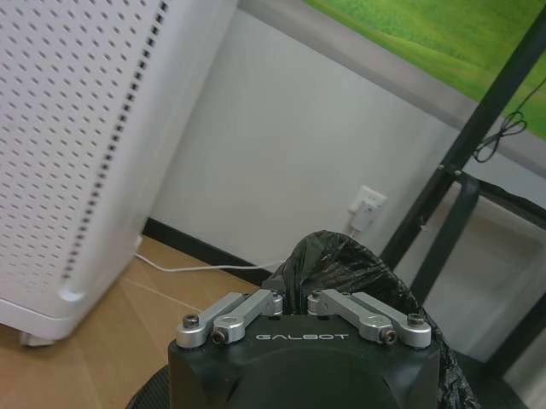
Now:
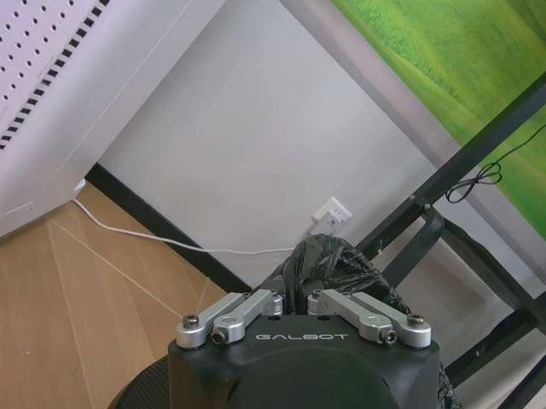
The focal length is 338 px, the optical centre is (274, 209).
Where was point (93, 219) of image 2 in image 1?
[155, 266]
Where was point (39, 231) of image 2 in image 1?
[116, 289]
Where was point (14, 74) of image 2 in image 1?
[76, 175]
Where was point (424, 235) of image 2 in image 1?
[463, 201]
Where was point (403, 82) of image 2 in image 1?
[401, 59]
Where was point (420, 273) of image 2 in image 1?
[470, 236]
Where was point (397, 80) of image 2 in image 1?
[395, 59]
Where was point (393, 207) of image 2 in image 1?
[425, 179]
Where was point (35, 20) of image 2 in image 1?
[81, 128]
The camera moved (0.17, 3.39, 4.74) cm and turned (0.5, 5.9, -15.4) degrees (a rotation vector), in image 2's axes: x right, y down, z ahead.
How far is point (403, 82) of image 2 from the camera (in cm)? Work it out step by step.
Match in image 1: (401, 59)
Lens distortion: small
Corrected for the turn = (401, 59) rotated by (-0.5, -5.9, 15.4) degrees = (396, 101)
Shift in y = 101 - 82 = 19 px
Pixels from centre = 101 - 209 = -108 px
Depth = (focal length * move down - pixels from centre * move ahead) / shift = (338 * 3.39 - (-108) * 4.74) / 19 = (1145.82 - (-511.92)) / 19 = 1657.74 / 19 = 87.2 cm
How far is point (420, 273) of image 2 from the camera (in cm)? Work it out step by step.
Match in image 1: (470, 236)
Lens distortion: small
Corrected for the turn = (470, 236) rotated by (-0.5, -5.9, 15.4) degrees = (413, 282)
Shift in y = 282 - 273 = 9 px, too small to triangulate
Estimated depth ≈ 104.8 cm
